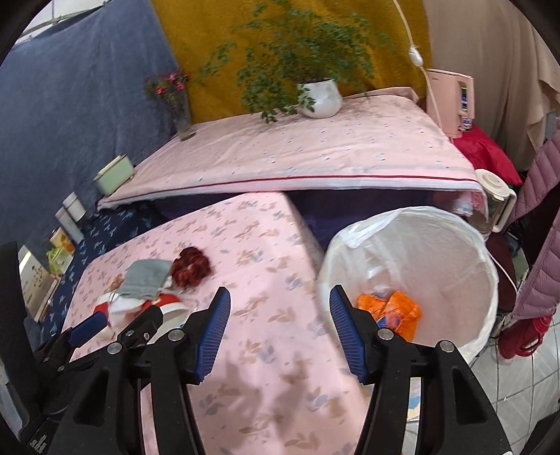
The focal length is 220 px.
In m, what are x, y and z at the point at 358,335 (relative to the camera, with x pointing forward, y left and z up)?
(0.075, -0.031, -0.042)

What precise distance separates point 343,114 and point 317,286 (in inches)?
27.15

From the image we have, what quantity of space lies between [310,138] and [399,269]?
0.417 meters

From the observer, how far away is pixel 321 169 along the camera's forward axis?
0.433 m

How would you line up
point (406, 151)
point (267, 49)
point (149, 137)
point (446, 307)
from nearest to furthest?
point (446, 307)
point (406, 151)
point (267, 49)
point (149, 137)

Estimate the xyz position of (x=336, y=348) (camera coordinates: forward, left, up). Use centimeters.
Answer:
(21.1, -6.2, -13.2)

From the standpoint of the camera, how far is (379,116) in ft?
2.080

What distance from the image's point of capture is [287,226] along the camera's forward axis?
38.5 cm

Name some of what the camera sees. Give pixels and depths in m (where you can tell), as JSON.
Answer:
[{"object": "purple jacket", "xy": [541, 283]}, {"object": "white-lined trash bin", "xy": [410, 272], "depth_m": 0.370}]

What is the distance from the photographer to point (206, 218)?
1.550 feet

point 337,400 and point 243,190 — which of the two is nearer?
point 337,400

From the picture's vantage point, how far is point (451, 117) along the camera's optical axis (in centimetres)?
51.6

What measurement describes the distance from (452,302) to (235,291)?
37.0cm

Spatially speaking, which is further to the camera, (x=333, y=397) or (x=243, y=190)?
(x=243, y=190)

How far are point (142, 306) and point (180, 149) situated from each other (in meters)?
0.852

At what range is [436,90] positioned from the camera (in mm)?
494

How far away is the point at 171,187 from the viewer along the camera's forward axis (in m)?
0.584

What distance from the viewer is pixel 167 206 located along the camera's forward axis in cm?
84.7
